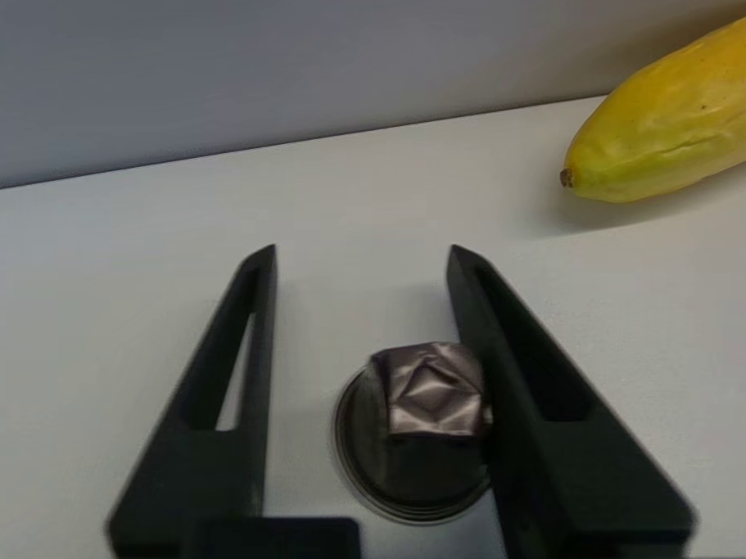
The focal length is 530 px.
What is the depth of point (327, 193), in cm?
16.3
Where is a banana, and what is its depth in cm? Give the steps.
Pixel: (706, 108)
Endpoints: (687, 45), (735, 165)
Size in the image = √((735 - 687)² + (165 - 45)²) = 129 px
Physical size ≈ 3.3 cm
Depth = focal length · physical size / size in the image = 530 · 3.3 / 129 = 13.6 cm
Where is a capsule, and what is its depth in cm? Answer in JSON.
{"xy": [422, 430], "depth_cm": 8.3}
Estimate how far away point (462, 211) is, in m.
0.158
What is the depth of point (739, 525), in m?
0.110
